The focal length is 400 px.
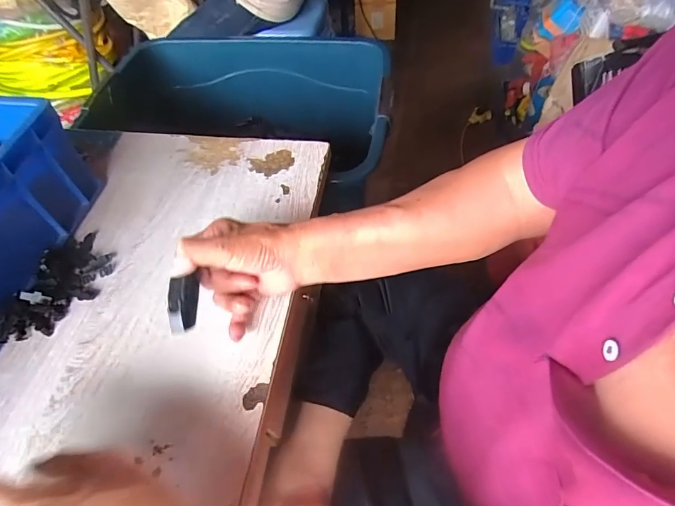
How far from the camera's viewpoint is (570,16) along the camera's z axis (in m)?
1.09

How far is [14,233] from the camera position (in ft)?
1.51

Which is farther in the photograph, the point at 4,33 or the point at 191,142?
the point at 4,33

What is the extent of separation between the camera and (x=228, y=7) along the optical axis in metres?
1.25

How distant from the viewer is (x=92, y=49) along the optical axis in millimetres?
1710

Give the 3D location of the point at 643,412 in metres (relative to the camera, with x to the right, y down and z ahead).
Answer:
(0.155, 0.081, 0.205)

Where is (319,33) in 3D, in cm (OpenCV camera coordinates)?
(-6.6, -79.6, 145.7)

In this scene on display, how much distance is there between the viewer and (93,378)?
38.3cm

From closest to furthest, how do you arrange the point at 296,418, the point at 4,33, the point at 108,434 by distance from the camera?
the point at 108,434 → the point at 296,418 → the point at 4,33

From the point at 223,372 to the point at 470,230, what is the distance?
0.878ft

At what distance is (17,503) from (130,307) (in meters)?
0.21

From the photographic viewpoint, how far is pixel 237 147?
558mm

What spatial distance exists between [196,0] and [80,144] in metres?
1.11

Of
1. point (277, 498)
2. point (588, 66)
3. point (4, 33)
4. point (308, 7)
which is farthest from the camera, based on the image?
point (4, 33)

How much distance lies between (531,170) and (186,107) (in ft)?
2.79

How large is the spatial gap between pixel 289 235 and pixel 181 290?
0.336ft

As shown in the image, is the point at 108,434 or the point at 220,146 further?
the point at 220,146

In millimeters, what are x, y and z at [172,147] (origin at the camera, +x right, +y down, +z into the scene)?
(-235, -150, 569)

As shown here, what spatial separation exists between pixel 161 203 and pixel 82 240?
0.327ft

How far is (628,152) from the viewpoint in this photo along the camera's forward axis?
24.0 centimetres

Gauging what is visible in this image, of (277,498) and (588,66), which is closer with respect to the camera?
(277,498)

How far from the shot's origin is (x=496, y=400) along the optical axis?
1.045 ft

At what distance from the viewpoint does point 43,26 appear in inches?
69.11
